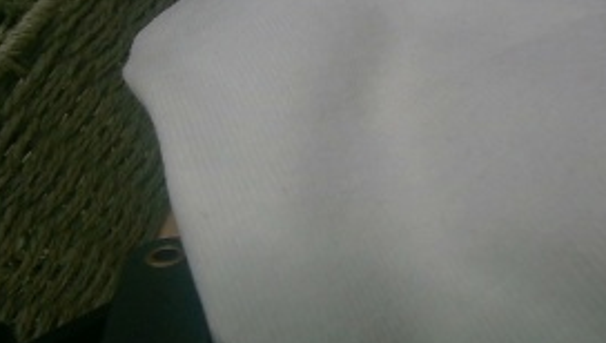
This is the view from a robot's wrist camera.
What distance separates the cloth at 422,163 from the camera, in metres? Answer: 0.063 m from the camera.
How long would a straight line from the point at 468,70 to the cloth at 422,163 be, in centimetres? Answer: About 1.6 cm apart.
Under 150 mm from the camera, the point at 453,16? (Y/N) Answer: Y
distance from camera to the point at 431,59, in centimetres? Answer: Roughly 6.9 cm from the viewpoint.
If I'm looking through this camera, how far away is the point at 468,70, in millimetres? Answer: Its depth is about 67 mm.
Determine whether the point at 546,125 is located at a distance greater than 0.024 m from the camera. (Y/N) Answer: Y
